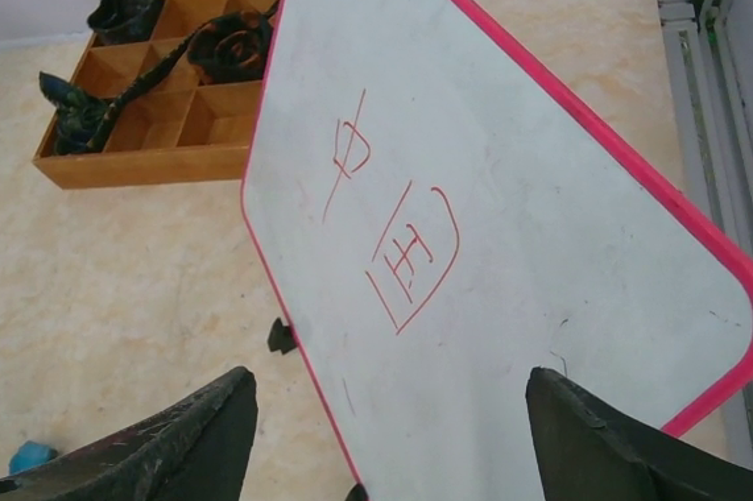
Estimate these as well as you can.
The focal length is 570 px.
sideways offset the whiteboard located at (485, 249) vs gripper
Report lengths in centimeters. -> The lateral move that lines the hand up with the whiteboard located at (485, 249) is 4.0 centimeters right.
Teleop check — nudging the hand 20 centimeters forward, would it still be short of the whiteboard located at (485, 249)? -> No
